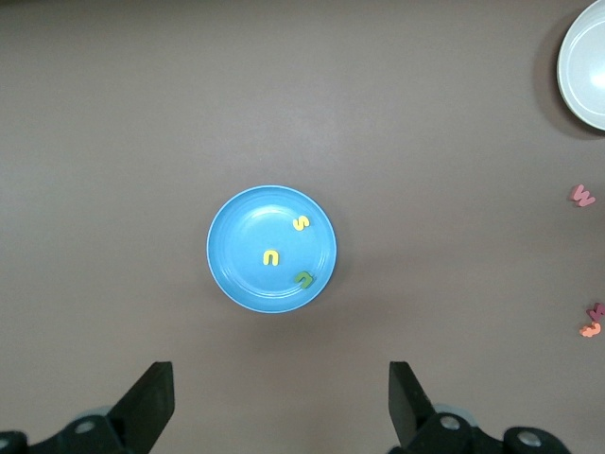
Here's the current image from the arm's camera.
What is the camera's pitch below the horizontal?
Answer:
85 degrees
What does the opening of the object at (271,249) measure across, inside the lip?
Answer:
19 cm
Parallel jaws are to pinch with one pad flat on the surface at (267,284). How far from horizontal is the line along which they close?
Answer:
85 degrees
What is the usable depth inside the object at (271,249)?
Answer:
2 cm
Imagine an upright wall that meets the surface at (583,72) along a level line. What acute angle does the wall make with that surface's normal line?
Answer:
1 degree
